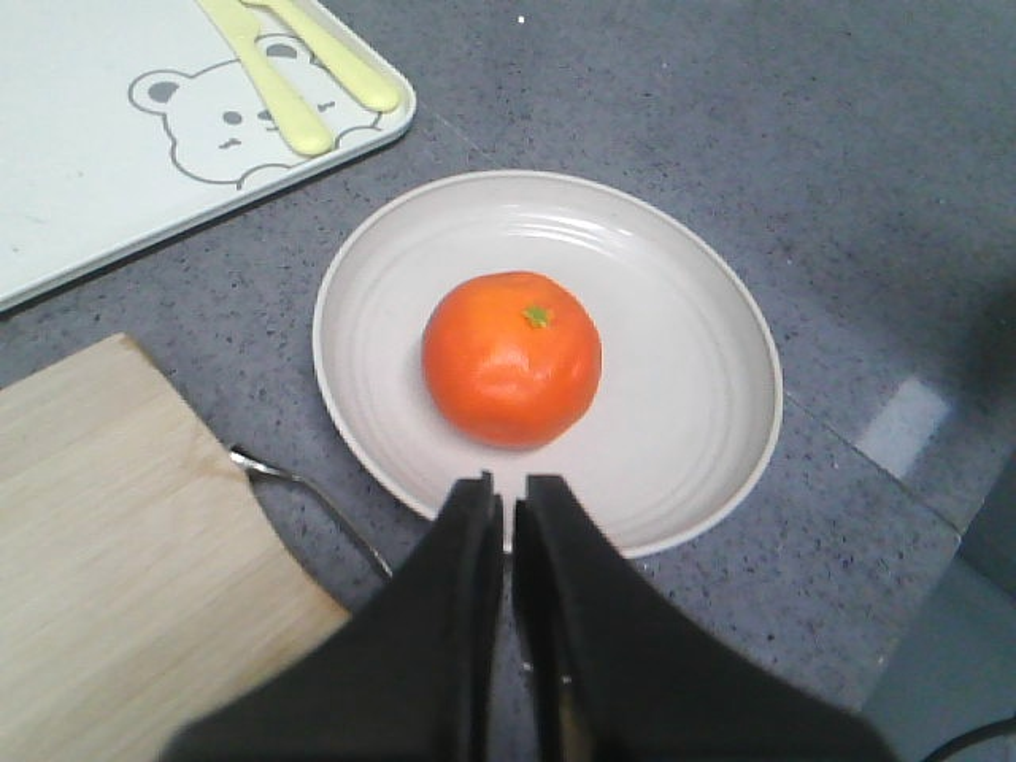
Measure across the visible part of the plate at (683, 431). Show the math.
Physical size ≈ 19.8 cm
Opposite edges: (314, 309), (781, 404)
Size in pixels = √((781 − 314)² + (404 − 309)²) = 477 px
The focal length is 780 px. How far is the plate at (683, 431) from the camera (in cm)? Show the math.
Depth = focal length × physical size ÷ size in pixels = 780 × 19.8 ÷ 477 = 32.4 cm
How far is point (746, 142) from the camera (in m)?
0.473
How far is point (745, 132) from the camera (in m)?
0.478
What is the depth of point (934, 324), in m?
0.410
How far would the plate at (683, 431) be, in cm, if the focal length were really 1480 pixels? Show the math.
Depth = focal length × physical size ÷ size in pixels = 1480 × 19.8 ÷ 477 = 61.4 cm
